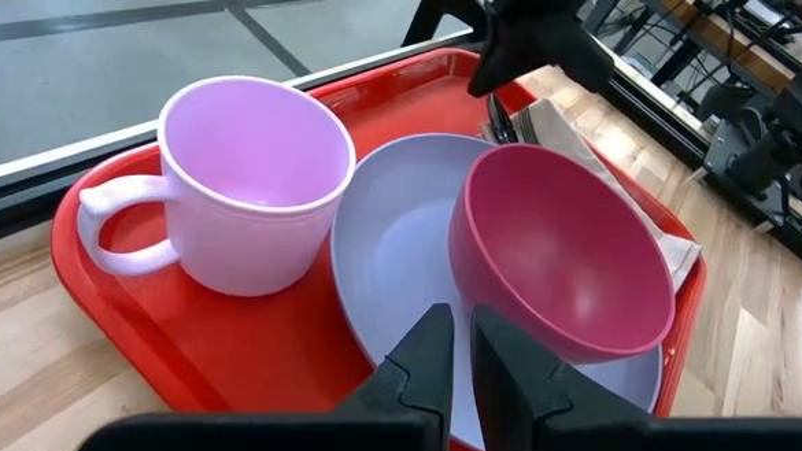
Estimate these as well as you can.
Q1. What's the horizontal offset of the mug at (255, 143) from the tool tip in this view? Report lengths in inches. Digits only. Positive means right.
A1. -4.1

Q2. Please report the distance between the fingertips and the tray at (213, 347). Report lengths in inches. Digits only.
A2. 7.0

Q3. If the gripper moves 2.6 in in the direction it points, is it still short of the mug, or not?
A3. yes

